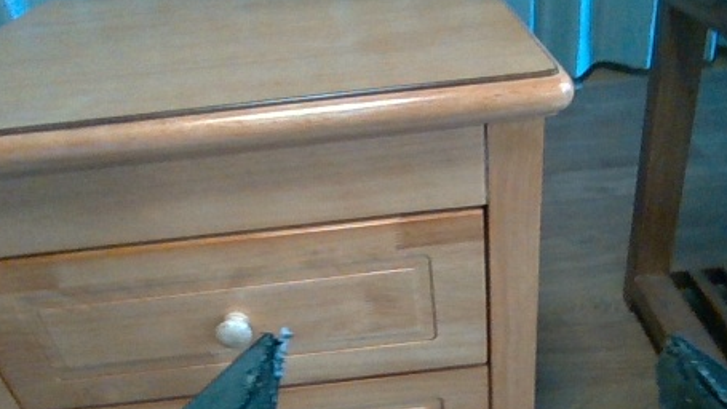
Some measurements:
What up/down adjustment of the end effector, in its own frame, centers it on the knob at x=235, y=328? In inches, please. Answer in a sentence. In gripper coordinates, the vertical correction needed to align with the knob at x=235, y=328 is 9.0 inches down.
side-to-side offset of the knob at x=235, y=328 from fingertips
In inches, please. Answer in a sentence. The horizontal offset in the image from the tool tip to the knob at x=235, y=328 is 5.1 inches left.
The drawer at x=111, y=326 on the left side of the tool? Yes.
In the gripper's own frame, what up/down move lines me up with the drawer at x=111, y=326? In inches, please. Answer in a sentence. For the arm to point straight at the drawer at x=111, y=326, its up/down shift in the gripper frame is 9.3 inches down.
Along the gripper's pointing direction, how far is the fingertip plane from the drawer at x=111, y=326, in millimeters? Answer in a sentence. Along the tool axis, the drawer at x=111, y=326 sits beyond the tool tip by 279 millimeters.
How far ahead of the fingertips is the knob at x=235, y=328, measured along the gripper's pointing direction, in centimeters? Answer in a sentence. Along where the gripper points, the separation between its tips and the knob at x=235, y=328 is 26.9 centimeters.
